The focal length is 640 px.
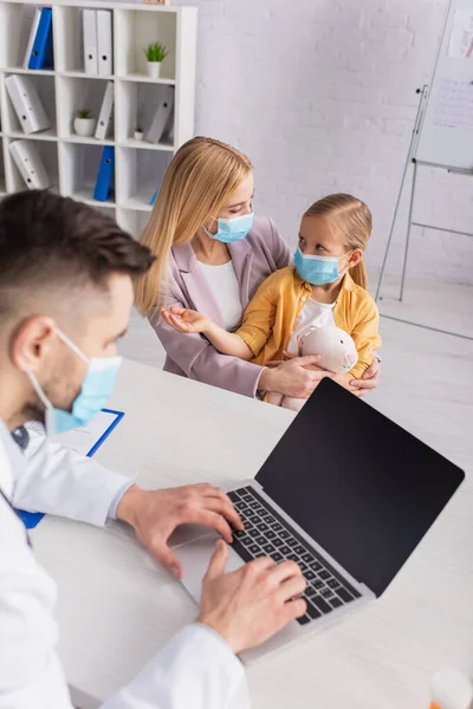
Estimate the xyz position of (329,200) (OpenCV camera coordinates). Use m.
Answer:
(0.25, -0.42, 1.74)

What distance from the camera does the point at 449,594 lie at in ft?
3.08

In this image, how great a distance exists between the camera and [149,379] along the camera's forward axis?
56.4 inches

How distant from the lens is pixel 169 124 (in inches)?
149

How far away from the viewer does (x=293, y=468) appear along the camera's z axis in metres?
1.07

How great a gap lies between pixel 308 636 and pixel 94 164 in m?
3.79

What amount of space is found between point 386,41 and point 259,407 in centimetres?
298

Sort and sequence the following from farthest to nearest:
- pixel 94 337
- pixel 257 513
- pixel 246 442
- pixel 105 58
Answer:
pixel 105 58 > pixel 246 442 > pixel 257 513 > pixel 94 337

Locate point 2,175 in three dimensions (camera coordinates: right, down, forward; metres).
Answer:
(-1.52, -1.17, 4.19)

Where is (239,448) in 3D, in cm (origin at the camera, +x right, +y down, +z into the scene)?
(1, 18, 123)

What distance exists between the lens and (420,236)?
403 centimetres

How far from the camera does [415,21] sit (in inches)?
138

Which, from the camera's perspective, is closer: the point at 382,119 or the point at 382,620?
the point at 382,620

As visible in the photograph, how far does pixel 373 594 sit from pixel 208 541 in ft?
0.84

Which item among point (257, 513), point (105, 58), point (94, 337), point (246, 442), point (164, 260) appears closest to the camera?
point (94, 337)

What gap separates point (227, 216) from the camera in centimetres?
170

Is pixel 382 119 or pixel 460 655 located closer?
pixel 460 655

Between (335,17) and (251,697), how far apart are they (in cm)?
366

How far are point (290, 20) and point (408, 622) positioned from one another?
3548mm

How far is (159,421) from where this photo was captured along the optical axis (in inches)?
50.9

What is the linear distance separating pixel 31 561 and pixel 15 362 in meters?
0.23

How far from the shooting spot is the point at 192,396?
4.54 ft

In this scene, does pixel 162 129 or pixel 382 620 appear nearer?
pixel 382 620
